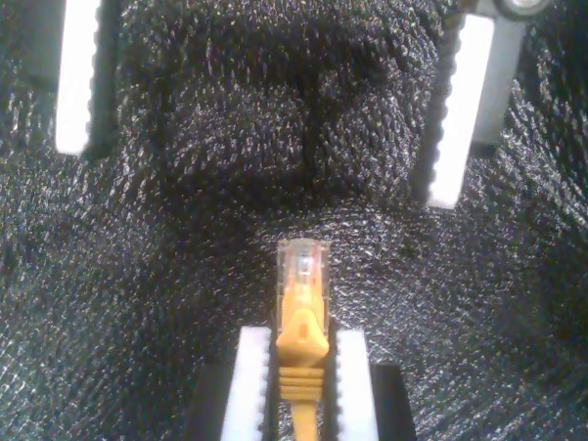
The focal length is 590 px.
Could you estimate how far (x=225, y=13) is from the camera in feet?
1.531

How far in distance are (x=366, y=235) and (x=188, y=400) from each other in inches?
6.88

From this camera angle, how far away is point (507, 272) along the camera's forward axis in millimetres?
443

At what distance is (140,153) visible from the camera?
1.485 feet

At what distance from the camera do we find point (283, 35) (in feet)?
1.522

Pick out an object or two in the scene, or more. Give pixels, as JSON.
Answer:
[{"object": "cable", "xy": [300, 351]}]

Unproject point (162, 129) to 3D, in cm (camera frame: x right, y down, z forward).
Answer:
(-9.9, -6.9, 45.6)

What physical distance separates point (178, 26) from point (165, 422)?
0.296 meters

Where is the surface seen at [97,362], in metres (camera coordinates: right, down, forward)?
(-0.140, 0.101, 0.434)

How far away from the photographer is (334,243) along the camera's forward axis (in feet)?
1.454

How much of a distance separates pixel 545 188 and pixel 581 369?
13.5 centimetres

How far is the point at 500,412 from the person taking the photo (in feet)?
1.404

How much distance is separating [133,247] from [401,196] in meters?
0.203

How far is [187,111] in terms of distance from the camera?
458 millimetres

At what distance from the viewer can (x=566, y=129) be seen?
456 mm
